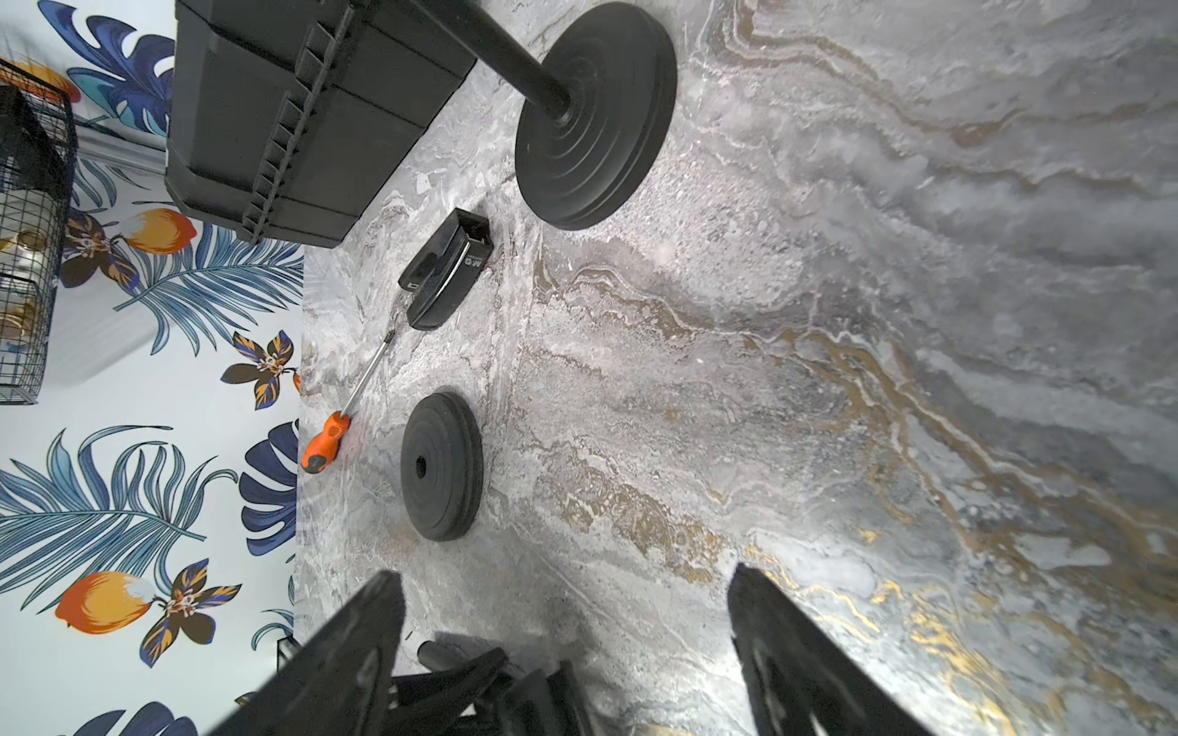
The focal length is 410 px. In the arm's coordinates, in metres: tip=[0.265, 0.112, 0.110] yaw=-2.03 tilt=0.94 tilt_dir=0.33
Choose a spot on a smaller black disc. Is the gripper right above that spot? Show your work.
Smaller black disc: pixel (443, 440)
Where the gripper would land: (750, 523)
Offset right in the image ≈ -0.223 m
Offset up in the image ≈ 0.024 m
Image right, in the arm's axes = (cos(yaw), sin(yaw)) = (cos(-2.03), sin(-2.03)) = (-0.443, -0.896)
Image up, in the arm's axes = (-sin(yaw), cos(yaw)) = (0.896, -0.443)
Move = offset right · image right + offset up · image up = -0.223 · (-0.443, -0.896) + 0.024 · (0.896, -0.443) = (0.120, 0.189) m
Goal = tip + move = (0.265, 0.112) + (0.120, 0.189) = (0.385, 0.301) m
Length of the move = √(0.120² + 0.189²) = 0.224 m
Lined up (within 0.02 m)? 0.224 ≥ 0.02, so no
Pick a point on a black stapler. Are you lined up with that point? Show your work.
Black stapler: pixel (443, 269)
Where the gripper would land: (750, 523)
Offset right in the image ≈ -0.212 m
Offset up in the image ≈ 0.145 m
Image right, in the arm's axes = (cos(yaw), sin(yaw)) = (cos(-2.03), sin(-2.03)) = (-0.443, -0.896)
Image up, in the arm's axes = (-sin(yaw), cos(yaw)) = (0.896, -0.443)
Move = offset right · image right + offset up · image up = -0.212 · (-0.443, -0.896) + 0.145 · (0.896, -0.443) = (0.224, 0.126) m
Goal = tip + move = (0.265, 0.112) + (0.224, 0.126) = (0.489, 0.238) m
Length of the move = √(0.224² + 0.126²) = 0.257 m
Lined up (within 0.02 m)? 0.257 ≥ 0.02, so no
